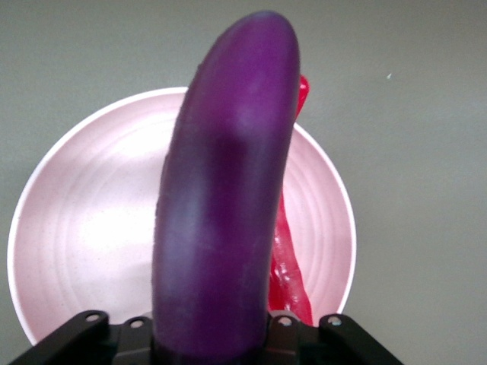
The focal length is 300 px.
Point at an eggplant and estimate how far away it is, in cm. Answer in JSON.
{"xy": [220, 198], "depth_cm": 7.0}
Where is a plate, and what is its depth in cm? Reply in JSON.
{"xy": [84, 220], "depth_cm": 17.4}
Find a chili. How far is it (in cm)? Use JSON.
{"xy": [289, 266], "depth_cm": 16.7}
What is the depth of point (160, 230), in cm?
7.5
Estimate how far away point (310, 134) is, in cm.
20.0
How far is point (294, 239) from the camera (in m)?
0.197
